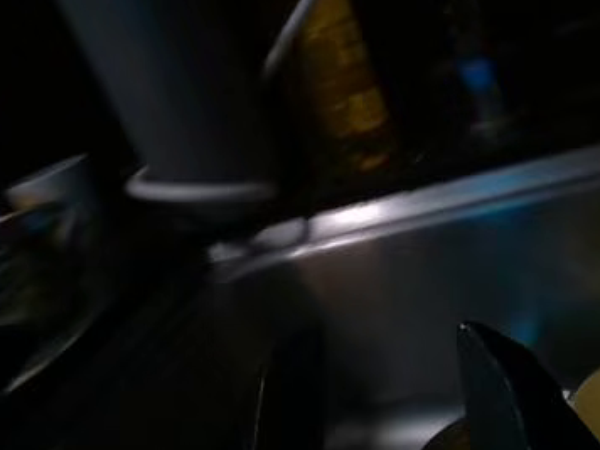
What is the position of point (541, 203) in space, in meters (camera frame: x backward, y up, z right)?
(-0.463, 0.015, 0.167)

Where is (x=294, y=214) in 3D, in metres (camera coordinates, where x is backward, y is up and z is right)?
(-0.564, 0.009, -0.005)

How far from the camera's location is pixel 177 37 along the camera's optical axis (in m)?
0.521

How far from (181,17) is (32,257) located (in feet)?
0.688

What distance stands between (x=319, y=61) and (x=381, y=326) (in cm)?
21.8

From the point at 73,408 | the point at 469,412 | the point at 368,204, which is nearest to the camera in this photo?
the point at 469,412

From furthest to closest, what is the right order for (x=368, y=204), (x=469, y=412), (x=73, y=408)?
1. (x=368, y=204)
2. (x=73, y=408)
3. (x=469, y=412)

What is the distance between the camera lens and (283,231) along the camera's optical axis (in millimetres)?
562

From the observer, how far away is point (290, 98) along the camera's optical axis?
0.586 metres

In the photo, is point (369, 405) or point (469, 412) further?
point (369, 405)

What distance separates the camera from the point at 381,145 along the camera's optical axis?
0.567m

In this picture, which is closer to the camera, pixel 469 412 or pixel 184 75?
pixel 469 412

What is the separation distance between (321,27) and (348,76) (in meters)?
0.046

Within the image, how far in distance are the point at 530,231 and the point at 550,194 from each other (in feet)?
0.100

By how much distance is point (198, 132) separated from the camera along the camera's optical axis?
21.45 inches

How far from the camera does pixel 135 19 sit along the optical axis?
512mm

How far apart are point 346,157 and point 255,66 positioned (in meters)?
0.107

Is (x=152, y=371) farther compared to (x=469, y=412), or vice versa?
(x=152, y=371)

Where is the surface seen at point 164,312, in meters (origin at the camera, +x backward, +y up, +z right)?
(-0.522, -0.066, -0.103)

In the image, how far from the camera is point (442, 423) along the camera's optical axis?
543 mm

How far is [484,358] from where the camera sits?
0.094 m

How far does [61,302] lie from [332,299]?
0.202 meters

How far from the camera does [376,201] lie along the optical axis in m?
0.529
